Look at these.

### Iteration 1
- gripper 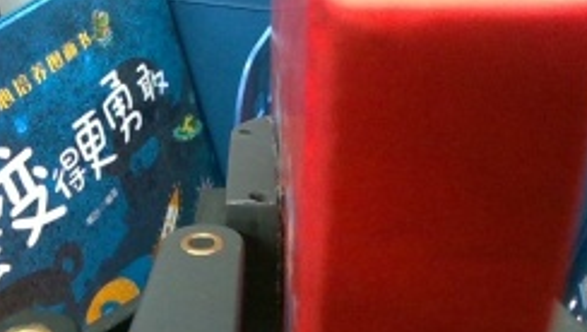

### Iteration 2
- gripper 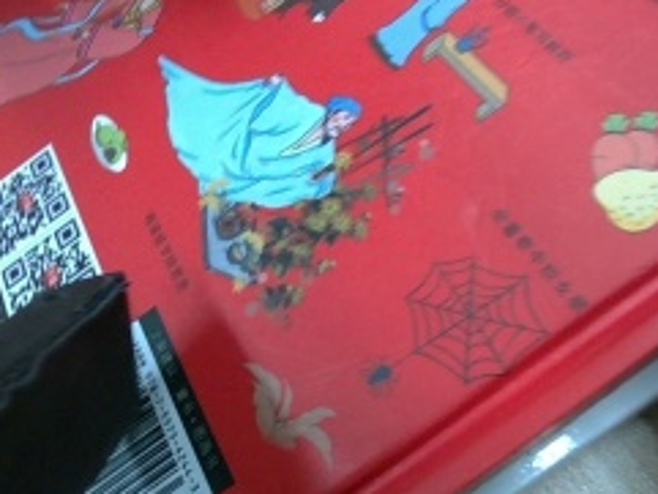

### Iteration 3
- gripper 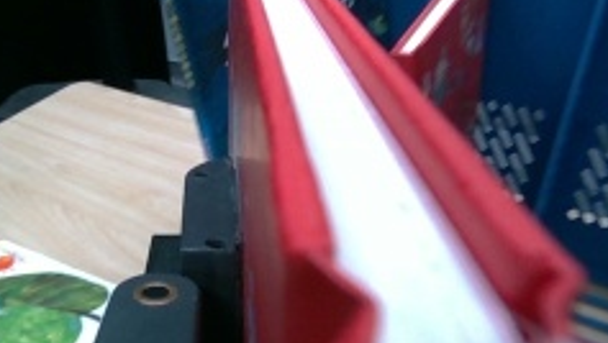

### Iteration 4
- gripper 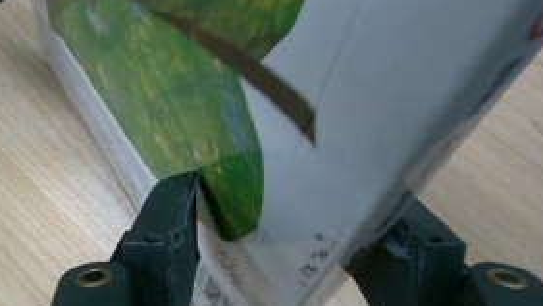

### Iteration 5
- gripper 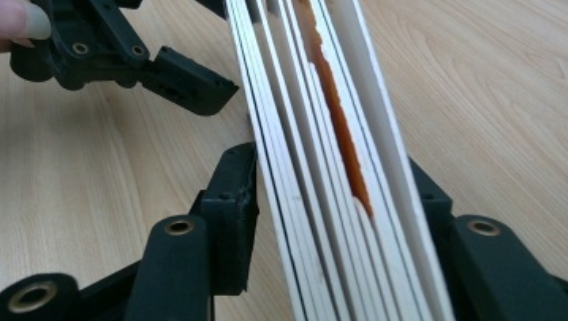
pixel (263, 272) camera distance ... 177 mm
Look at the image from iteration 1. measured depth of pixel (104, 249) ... 234 mm
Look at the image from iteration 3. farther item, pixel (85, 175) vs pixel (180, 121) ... pixel (180, 121)
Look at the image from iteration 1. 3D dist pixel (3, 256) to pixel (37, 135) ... 45 mm
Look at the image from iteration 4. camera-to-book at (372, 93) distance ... 53 mm
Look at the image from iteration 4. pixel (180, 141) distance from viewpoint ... 96 mm
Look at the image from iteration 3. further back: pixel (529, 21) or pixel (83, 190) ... pixel (83, 190)
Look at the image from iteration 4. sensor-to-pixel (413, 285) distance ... 72 mm
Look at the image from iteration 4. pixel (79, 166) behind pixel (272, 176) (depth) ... 93 mm
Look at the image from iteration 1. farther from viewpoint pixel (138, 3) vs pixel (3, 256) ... pixel (138, 3)
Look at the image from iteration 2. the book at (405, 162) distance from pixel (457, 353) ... 32 mm
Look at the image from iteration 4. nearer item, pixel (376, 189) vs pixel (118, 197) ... pixel (376, 189)
